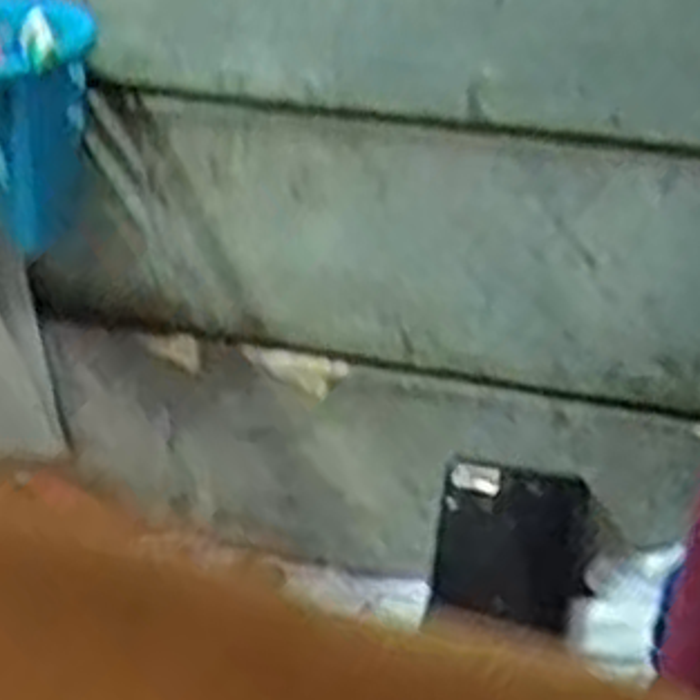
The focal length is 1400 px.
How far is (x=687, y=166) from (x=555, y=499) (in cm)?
19.0

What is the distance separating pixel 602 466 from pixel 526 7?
241 millimetres

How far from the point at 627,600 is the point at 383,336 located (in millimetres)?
197

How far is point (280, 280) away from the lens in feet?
2.62

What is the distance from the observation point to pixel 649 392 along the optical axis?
765 millimetres

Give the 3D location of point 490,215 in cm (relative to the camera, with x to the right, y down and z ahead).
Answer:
(7.3, -7.0, 75.1)

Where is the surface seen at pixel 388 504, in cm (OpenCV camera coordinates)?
(2.2, 9.0, 81.7)

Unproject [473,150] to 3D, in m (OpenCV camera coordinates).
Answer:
(0.063, -0.102, 0.740)

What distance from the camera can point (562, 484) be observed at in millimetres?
774

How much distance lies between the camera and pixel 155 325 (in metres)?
0.82

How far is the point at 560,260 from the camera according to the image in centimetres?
74.7

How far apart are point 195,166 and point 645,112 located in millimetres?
239

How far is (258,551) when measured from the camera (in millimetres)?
853

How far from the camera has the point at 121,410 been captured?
2.754 ft

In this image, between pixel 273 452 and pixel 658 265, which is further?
pixel 273 452

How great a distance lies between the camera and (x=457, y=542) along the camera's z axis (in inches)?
30.73

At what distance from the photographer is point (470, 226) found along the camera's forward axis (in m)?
0.76

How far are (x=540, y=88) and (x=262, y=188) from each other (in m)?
0.16

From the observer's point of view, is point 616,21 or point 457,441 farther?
point 457,441

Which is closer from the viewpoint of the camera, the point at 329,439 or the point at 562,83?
the point at 562,83
